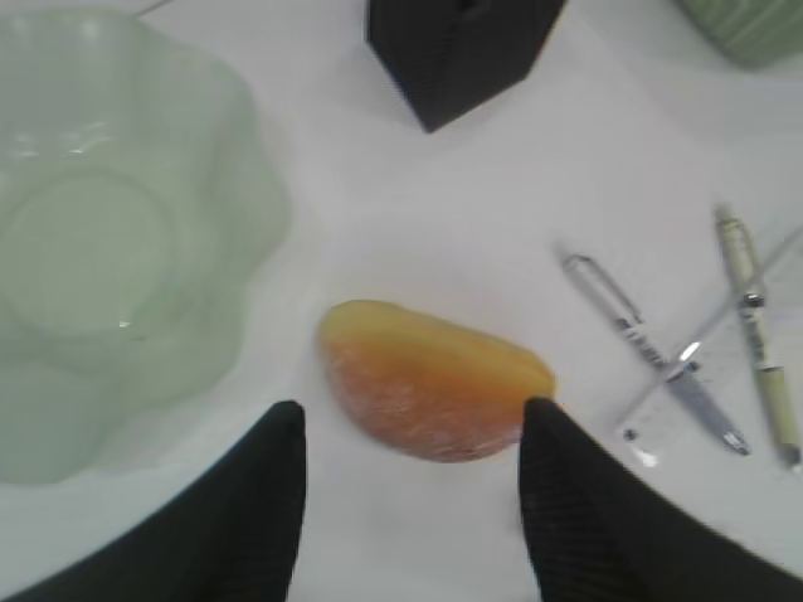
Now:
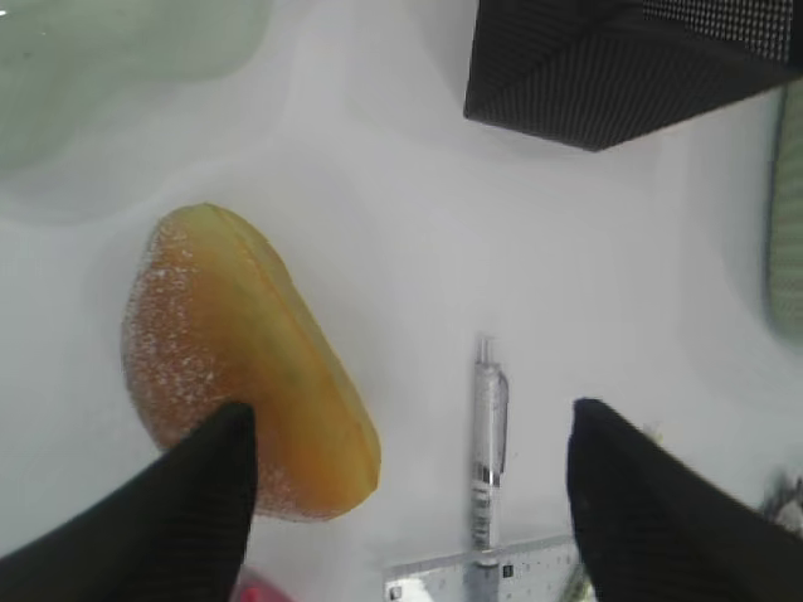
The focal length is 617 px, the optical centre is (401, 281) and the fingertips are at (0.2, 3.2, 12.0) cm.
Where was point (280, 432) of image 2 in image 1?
[469, 388]
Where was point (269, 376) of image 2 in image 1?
[438, 364]
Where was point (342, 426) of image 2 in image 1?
[502, 359]
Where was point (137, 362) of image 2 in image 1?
[366, 413]
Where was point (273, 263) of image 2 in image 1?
[389, 308]
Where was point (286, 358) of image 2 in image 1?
[439, 348]
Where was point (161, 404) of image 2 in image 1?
[396, 423]
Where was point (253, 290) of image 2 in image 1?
[391, 329]
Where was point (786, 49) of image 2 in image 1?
out of view
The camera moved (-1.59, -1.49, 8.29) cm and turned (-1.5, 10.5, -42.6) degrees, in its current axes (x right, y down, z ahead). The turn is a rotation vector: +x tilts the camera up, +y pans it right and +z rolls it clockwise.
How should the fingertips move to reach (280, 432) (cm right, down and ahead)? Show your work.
Match in image 1: (469, 388)
Lens distortion: small
With the camera's turn undone = (469, 388) rotated by (1.5, -10.5, 42.6) degrees = (281, 351)
Disparity in y = 351 - 432 = -81 px
Pixels from centre = 351 - 281 = 70 px
Depth = (focal length * move down - pixels from centre * move ahead) / disparity = (617 * (-1.49) - 70 * 8.29) / (-81) = (-919.33 - 580.3) / (-81) = -1499.63 / (-81) = 18.5 cm
Right of the camera = (x - centre x) * depth / focal length = (280 - 401) * 18.5 / 617 = -3.6 cm
Down from the camera = (y - centre y) * depth / focal length = (432 - 281) * 18.5 / 617 = 4.5 cm
From the fingertips = (right, down, depth) - fingertips = (-3.6, 4.5, 18.5) - (0.2, 3.2, 12.0) = (-3.8, 1.3, 6.5) cm
Between the fingers? no
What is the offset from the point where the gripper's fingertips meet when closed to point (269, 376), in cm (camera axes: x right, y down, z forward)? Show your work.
Match in image 1: (438, 364)
Lens distortion: small
With the camera's turn undone = (438, 364) rotated by (1.5, -10.5, 42.6) degrees = (274, 313)
Disparity in y = 313 - 376 = -63 px
Pixels from centre = 313 - 281 = 32 px
Depth = (focal length * move down - pixels from centre * move ahead) / disparity = (617 * (-1.49) - 32 * 8.29) / (-63) = (-919.33 - 265.28) / (-63) = -1184.61 / (-63) = 18.8 cm
Right of the camera = (x - centre x) * depth / focal length = (269 - 401) * 18.8 / 617 = -4.0 cm
Down from the camera = (y - centre y) * depth / focal length = (376 - 281) * 18.8 / 617 = 2.9 cm
From the fingertips = (right, down, depth) - fingertips = (-4.0, 2.9, 18.8) - (0.2, 3.2, 12.0) = (-4.2, -0.3, 6.8) cm
Between the fingers? no
